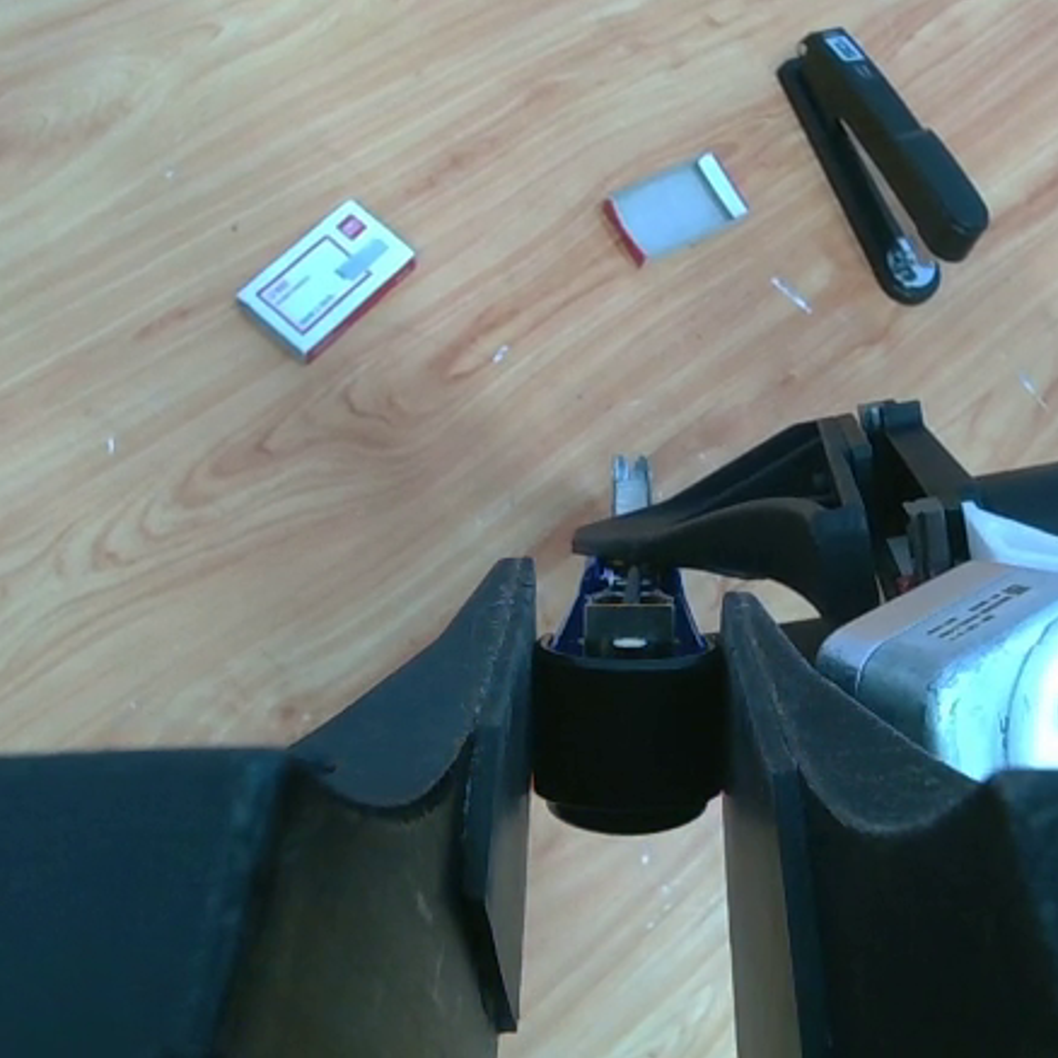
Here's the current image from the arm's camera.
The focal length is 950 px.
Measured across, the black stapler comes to 60 millimeters.
